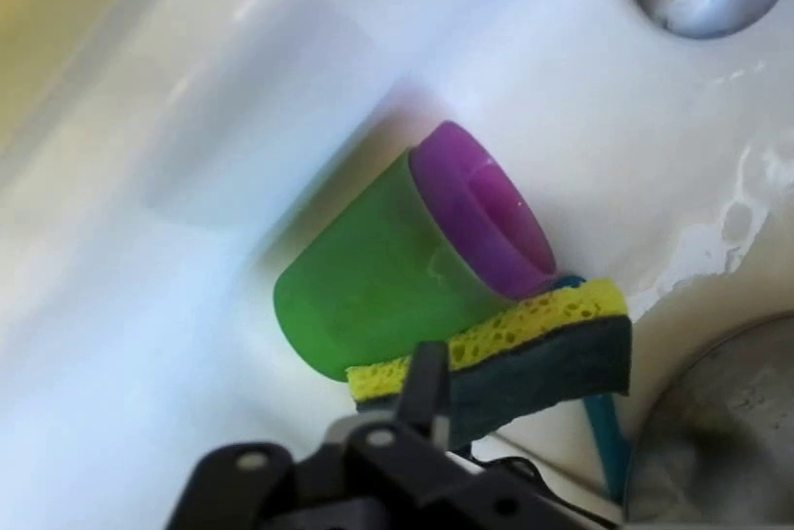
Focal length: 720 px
[request] How much jaw opening does the green cup at pixel (x=383, y=290) require? Reply in plain English.
[reply] 0.065 m wide.
[request] Give me a length estimate for the green cup at pixel (x=383, y=290). Reply in plain English.
[reply] It comes to about 0.111 m.
